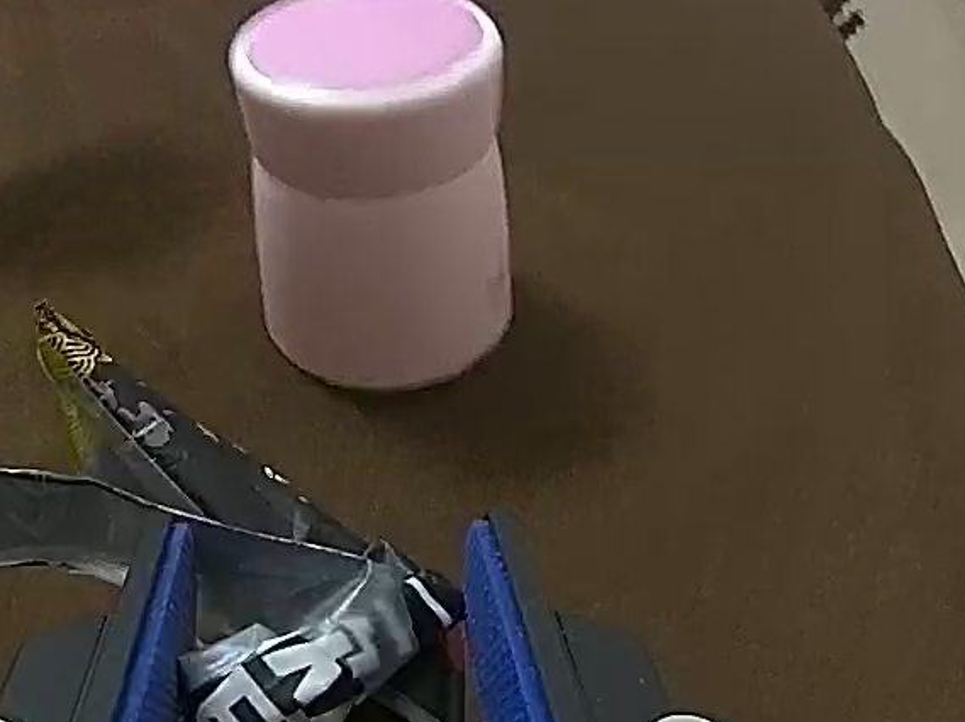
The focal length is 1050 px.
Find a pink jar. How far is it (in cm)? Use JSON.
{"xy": [368, 90], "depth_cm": 17.1}
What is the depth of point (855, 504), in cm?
16.9
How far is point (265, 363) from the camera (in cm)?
21.7
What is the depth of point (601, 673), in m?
0.09
